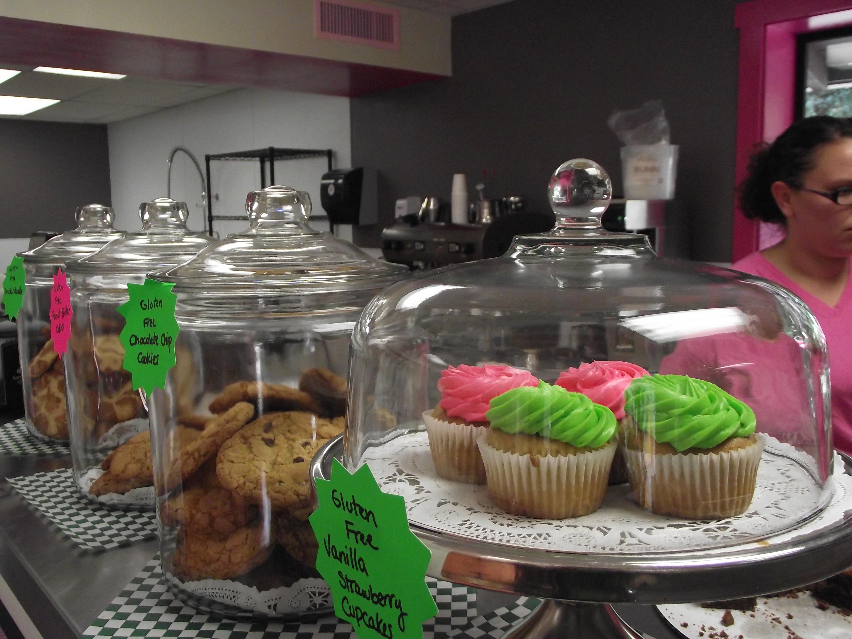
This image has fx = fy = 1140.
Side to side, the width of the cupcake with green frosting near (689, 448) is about 8.1 centimeters.
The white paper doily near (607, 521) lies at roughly 62.4 centimeters from the camera.
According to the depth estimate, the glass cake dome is 68.0 centimeters from the camera.
